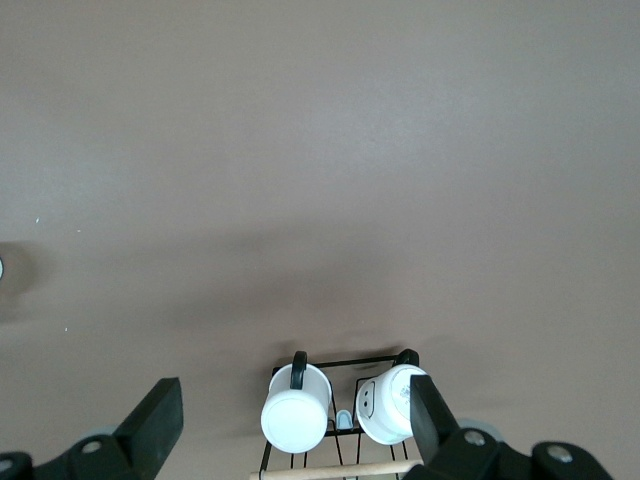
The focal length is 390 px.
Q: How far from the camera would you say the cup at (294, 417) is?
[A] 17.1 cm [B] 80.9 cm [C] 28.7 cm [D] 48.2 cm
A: [D]
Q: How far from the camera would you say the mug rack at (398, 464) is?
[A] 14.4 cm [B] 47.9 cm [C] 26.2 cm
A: [B]
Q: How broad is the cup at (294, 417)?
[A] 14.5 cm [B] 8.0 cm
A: [B]
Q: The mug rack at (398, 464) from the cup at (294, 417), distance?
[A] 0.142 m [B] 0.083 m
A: [A]
